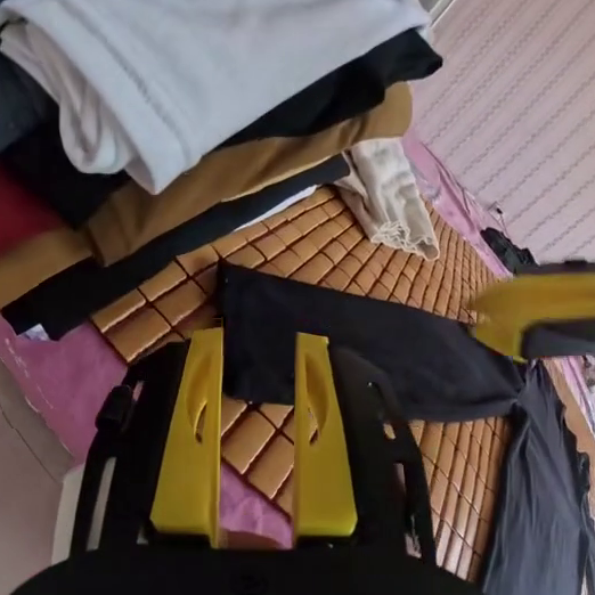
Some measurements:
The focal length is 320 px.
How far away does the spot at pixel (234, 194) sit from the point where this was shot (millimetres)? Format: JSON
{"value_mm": 215}
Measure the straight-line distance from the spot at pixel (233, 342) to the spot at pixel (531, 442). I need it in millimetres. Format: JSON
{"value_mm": 515}
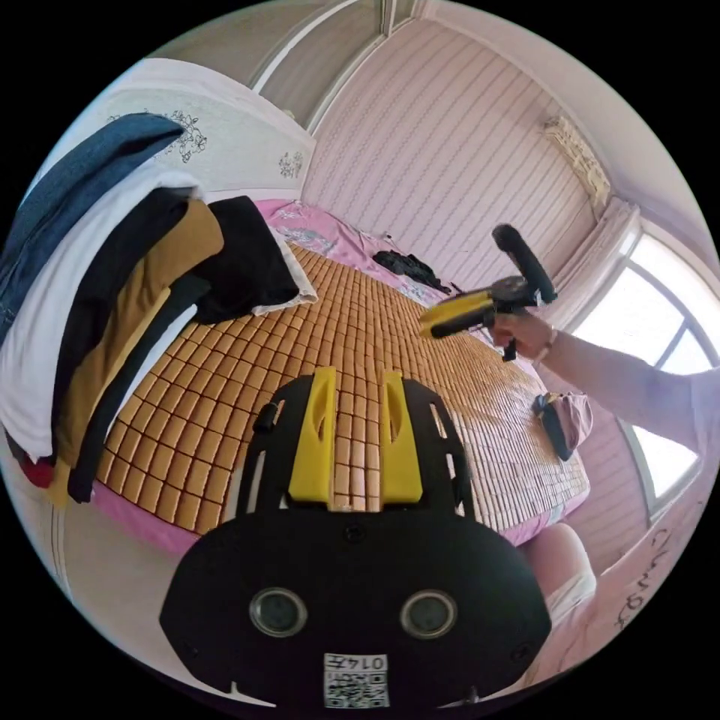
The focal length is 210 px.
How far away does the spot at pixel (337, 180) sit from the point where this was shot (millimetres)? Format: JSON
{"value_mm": 1355}
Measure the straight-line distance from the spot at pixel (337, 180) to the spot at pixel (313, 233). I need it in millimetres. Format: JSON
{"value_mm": 964}
